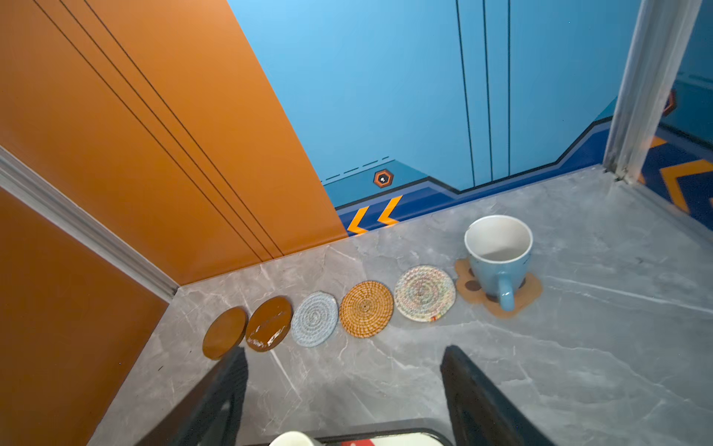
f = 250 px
Operator: What depth does the camera see the tan woven coaster seen at (367, 309) at?
Robot: about 47.2 cm
Operator: What depth does the camera see the grey woven coaster seen at (314, 324) at?
Robot: about 49.0 cm
Operator: What depth does the camera see the plain brown disc seen at (225, 337) at?
Robot: about 55.1 cm
Operator: What depth does the camera see the paw-print coaster seen at (530, 294) at?
Robot: about 38.1 cm
Operator: What depth does the camera see the placed blue cup at?
Robot: about 32.1 cm
Operator: What depth does the camera see the whitish woven coaster seen at (424, 294) at?
Robot: about 44.6 cm
Operator: check: width of the whitish woven coaster seen at (424, 294) < 23 cm?
Robot: yes
